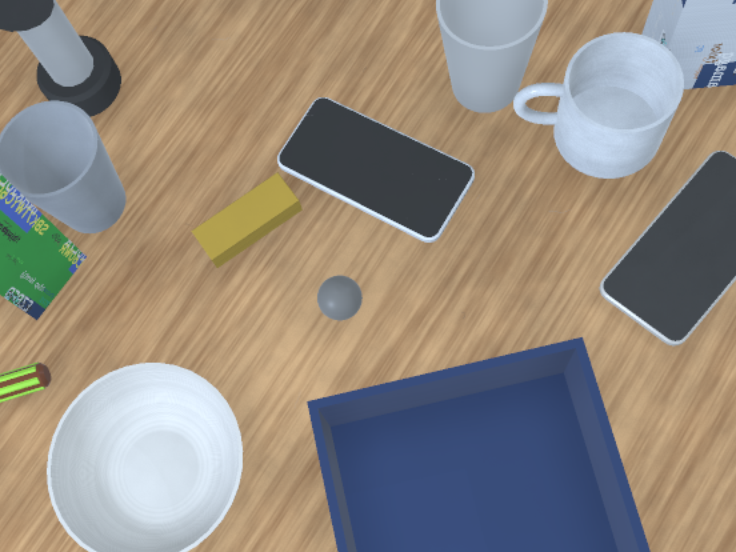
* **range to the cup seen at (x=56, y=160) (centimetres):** 77.8
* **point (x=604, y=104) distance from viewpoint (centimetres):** 79.0
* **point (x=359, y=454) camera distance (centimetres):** 70.7
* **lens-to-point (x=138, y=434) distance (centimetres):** 72.6
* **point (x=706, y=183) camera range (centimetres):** 75.4
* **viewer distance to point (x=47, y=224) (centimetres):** 71.3
